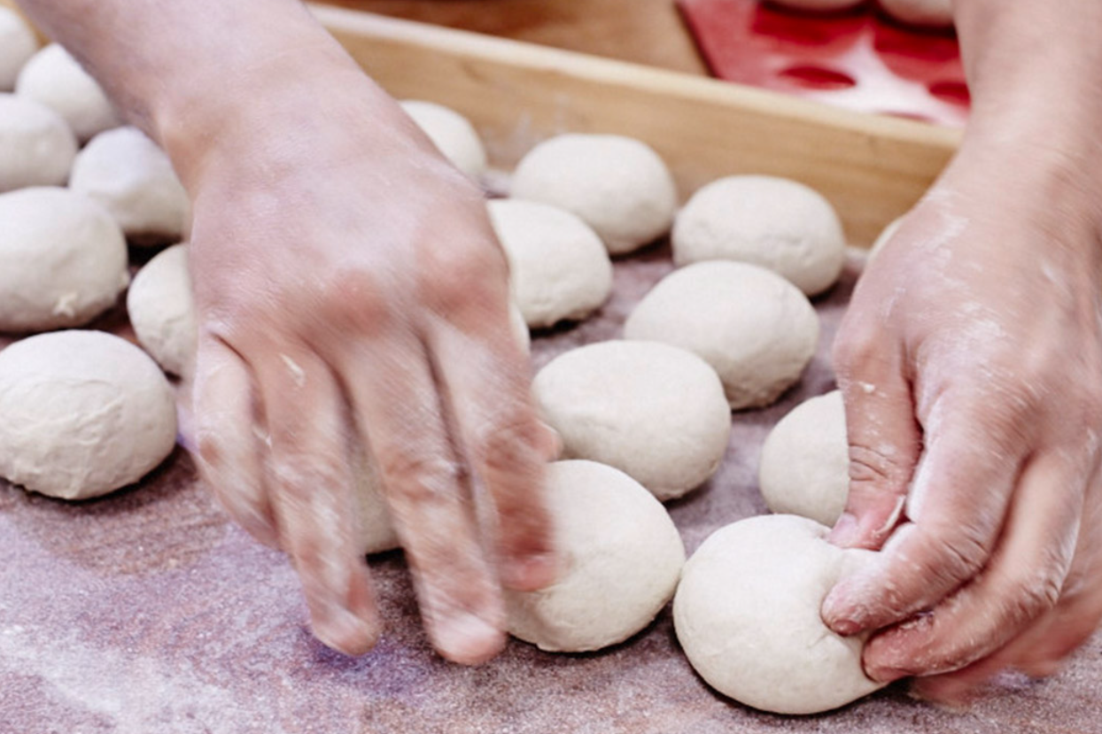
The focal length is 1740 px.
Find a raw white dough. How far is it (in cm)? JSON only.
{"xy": [771, 616], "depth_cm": 50.4}
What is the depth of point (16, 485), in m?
0.584
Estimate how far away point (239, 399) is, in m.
0.461
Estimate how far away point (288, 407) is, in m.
0.457
